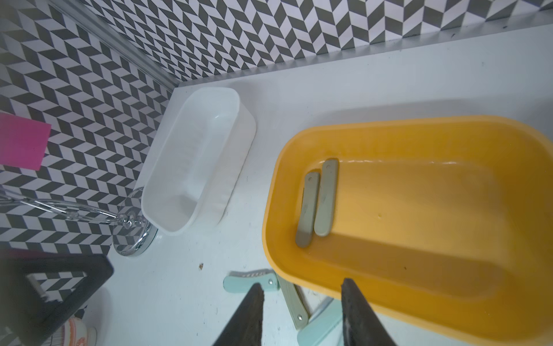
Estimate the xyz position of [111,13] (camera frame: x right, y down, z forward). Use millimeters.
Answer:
(-378, -337, 428)

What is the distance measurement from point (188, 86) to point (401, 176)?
0.592 meters

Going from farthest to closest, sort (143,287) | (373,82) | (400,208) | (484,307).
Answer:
(143,287)
(373,82)
(400,208)
(484,307)

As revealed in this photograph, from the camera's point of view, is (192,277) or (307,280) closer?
(307,280)

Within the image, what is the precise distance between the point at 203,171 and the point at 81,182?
1.122 feet

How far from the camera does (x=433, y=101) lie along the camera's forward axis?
24.8cm

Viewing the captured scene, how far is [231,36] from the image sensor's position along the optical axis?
0.387 metres

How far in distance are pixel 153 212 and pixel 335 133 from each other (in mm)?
334

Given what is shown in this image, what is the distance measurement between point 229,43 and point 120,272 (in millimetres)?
510

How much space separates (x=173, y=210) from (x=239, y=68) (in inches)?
13.05

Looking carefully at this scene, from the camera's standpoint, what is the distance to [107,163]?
0.516 m

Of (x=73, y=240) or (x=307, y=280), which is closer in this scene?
(x=307, y=280)

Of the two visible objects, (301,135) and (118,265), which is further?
(118,265)

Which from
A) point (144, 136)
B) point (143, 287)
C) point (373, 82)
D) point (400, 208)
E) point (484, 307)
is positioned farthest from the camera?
point (144, 136)

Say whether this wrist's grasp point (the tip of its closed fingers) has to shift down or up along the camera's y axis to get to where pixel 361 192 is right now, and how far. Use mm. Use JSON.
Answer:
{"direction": "up", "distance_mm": 32}

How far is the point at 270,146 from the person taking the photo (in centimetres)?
33.9

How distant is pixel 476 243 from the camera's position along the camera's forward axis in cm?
18.3

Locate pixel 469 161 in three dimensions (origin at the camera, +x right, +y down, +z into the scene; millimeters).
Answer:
(198, -15, 205)

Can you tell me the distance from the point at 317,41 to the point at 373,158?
0.769 ft

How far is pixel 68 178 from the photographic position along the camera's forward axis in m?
0.458

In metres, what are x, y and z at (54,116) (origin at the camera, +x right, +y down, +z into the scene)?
(-0.501, -0.124, 0.426)

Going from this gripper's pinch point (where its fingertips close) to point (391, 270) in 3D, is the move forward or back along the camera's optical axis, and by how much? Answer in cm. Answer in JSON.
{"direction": "forward", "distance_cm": 11.2}

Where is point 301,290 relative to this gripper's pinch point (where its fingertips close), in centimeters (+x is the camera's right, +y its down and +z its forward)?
(2.0, 8.2, 15.0)

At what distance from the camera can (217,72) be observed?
0.498m

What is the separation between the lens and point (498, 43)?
0.237m

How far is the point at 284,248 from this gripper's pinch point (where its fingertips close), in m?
0.159

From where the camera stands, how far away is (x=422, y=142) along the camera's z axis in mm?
204
